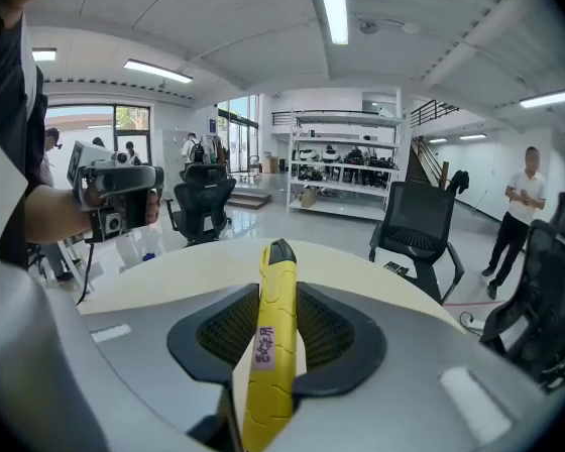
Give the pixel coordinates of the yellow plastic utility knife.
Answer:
[275, 287]

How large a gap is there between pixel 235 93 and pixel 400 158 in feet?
12.89

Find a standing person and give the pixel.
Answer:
[518, 216]

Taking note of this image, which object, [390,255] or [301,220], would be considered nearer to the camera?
[390,255]

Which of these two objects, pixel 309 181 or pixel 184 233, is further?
pixel 309 181

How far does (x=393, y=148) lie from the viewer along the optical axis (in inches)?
90.38

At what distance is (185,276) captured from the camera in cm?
40.1

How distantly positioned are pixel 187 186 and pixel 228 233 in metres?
1.30

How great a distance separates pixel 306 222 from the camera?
104.31 inches

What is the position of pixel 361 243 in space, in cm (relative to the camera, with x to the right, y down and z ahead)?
(113.3, 26.9, 205.5)

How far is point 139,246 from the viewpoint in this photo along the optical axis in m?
1.68

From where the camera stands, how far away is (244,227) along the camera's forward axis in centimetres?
242.1

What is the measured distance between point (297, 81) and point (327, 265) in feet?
11.87

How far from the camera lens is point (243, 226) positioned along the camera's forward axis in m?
2.46

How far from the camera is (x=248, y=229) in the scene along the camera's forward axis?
2.37 m

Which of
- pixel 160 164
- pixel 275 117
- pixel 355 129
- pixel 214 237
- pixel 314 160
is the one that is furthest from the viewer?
pixel 355 129

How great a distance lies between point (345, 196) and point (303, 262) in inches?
140.29

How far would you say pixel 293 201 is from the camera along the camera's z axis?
3.13 metres

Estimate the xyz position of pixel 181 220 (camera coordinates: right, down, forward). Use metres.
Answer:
(-0.945, -0.035, 1.256)
